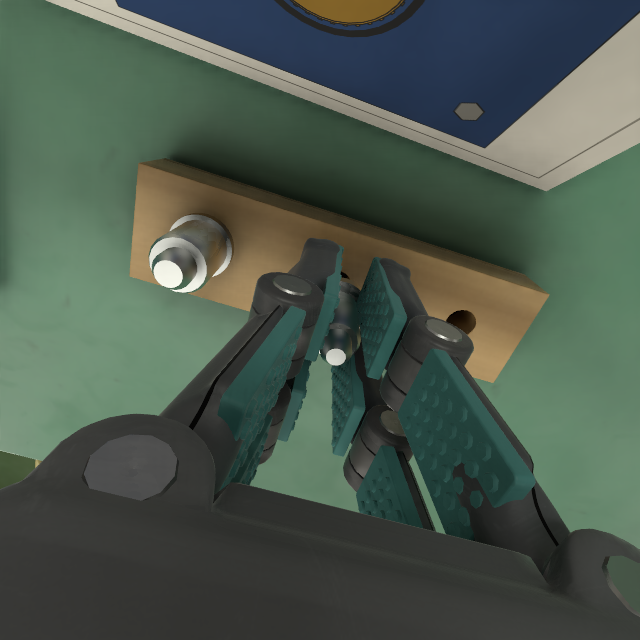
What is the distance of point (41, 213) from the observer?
18.8 centimetres

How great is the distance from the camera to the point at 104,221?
188 mm

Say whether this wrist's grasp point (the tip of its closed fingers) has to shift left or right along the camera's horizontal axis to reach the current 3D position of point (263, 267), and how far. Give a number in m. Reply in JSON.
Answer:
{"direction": "left", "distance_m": 0.030}

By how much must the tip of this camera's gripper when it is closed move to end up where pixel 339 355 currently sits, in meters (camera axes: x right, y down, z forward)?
(0.000, 0.006, -0.013)

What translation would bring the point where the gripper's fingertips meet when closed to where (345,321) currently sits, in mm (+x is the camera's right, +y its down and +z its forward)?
(3, -4, -7)

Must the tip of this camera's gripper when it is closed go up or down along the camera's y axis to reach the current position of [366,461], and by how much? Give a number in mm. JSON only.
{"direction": "down", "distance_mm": 33}

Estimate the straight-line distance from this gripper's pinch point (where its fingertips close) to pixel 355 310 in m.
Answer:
0.012

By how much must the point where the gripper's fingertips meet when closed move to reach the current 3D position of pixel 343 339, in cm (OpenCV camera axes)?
(0.2, 0.1, -1.2)

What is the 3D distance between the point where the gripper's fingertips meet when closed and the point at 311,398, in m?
0.111

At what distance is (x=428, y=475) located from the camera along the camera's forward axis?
7.4cm

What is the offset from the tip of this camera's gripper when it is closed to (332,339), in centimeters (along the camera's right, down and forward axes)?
(-0.2, 0.1, -1.2)

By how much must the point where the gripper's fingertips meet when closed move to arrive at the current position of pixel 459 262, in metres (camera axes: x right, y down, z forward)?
(0.056, -0.030, 0.039)

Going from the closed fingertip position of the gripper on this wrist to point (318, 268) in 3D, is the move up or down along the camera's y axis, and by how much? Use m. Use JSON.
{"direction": "up", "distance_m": 0.019}

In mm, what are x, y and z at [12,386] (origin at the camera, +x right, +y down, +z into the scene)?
(-191, 41, 238)

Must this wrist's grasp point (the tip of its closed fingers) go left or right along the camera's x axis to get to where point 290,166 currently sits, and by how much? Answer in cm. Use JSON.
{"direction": "left", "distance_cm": 1.9}

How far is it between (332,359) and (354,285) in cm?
3.6

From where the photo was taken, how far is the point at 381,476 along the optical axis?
92 millimetres

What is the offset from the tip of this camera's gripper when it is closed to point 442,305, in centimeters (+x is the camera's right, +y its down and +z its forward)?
(4.9, -1.1, 4.2)
